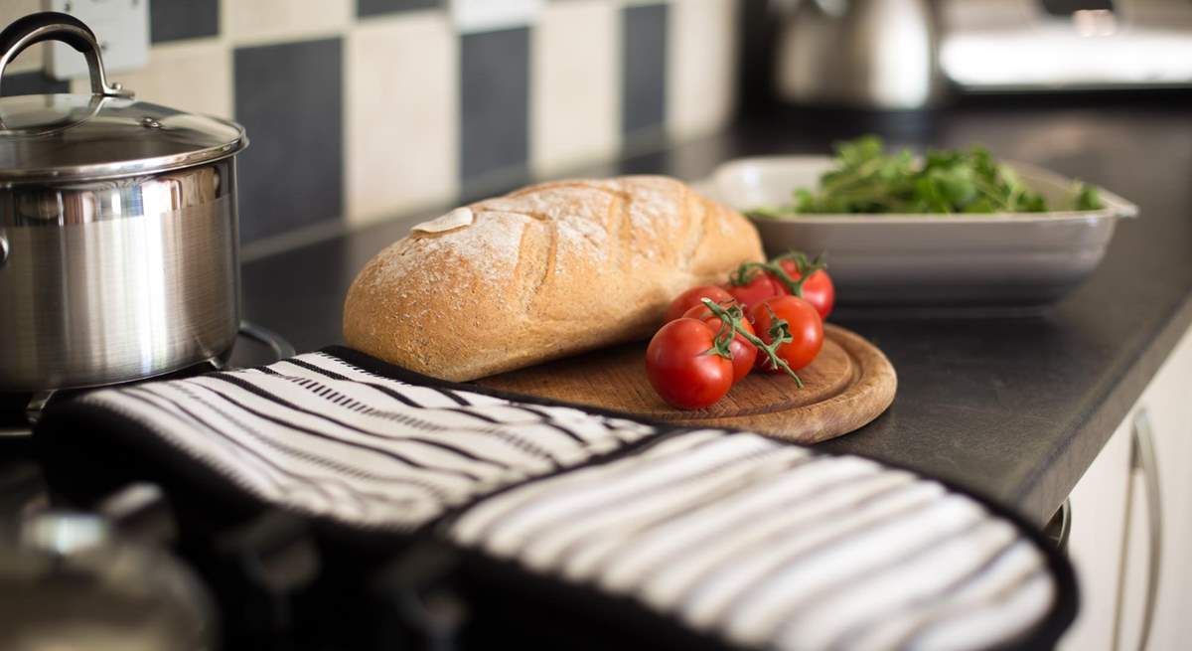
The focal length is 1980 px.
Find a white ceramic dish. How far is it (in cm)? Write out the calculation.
Pixel: (930, 239)
Edges: (697, 185), (1098, 260)
Span in the image = √((1098 - 697)² + (260 - 185)²) = 408 px
Physical span ≈ 24.9 cm
Depth = focal length × physical span / span in the image = 1980 × 24.9 / 408 = 120.8 cm
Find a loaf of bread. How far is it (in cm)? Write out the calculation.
Pixel: (540, 273)
Edges: (344, 323), (747, 223)
Span in the image = √((747 - 344)² + (323 - 223)²) = 415 px
Physical span ≈ 22.1 cm
Depth = focal length × physical span / span in the image = 1980 × 22.1 / 415 = 105.4 cm
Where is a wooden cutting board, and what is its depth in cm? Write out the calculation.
Pixel: (744, 406)
Edges: (479, 382), (890, 393)
Span in the image = √((890 - 479)² + (393 - 382)²) = 411 px
Physical span ≈ 21.5 cm
Depth = focal length × physical span / span in the image = 1980 × 21.5 / 411 = 103.6 cm
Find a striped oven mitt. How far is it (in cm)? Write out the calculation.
Pixel: (608, 505)
Edges: (50, 411), (1073, 604)
Span in the image = √((1073 - 50)² + (604 - 411)²) = 1041 px
Physical span ≈ 41.8 cm
Depth = focal length × physical span / span in the image = 1980 × 41.8 / 1041 = 79.5 cm
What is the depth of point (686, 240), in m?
1.128
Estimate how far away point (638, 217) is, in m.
1.103
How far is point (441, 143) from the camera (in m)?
1.565
